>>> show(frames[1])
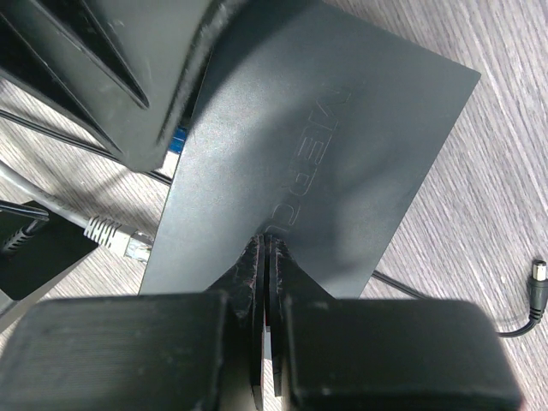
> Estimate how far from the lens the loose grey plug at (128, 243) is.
Maybe 6.4 inches.
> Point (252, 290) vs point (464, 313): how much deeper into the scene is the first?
By about 2.0 inches.
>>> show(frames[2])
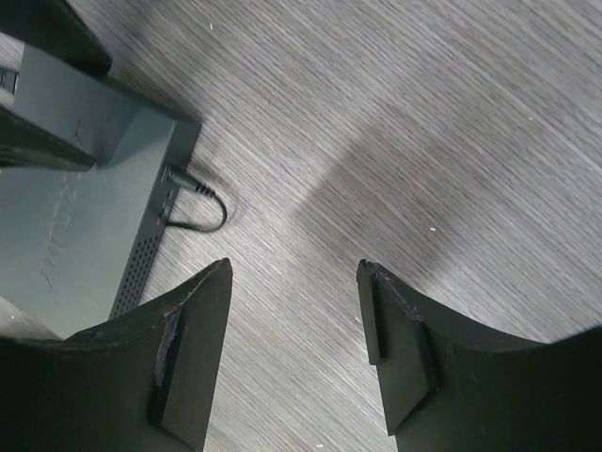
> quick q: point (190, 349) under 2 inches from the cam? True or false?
False.
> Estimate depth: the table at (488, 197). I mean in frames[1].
I'd estimate 6.6 inches.
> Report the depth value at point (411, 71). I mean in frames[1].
Approximately 5.0 inches.
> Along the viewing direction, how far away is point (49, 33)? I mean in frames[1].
The camera is 3.4 inches from point (49, 33).
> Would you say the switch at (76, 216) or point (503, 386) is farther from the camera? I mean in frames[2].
I'd go with the switch at (76, 216).
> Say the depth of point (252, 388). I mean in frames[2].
9.2 inches from the camera.
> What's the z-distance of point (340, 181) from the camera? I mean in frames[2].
Point (340, 181) sits about 7.4 inches away.
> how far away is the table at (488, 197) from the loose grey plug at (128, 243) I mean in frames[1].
Just about 7.1 inches.
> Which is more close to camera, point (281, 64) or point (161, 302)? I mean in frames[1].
Point (161, 302) is closest.
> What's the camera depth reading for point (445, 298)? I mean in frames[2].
It's roughly 7.4 inches from the lens.
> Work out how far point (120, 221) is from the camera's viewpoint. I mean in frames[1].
Looks like 7.0 inches.
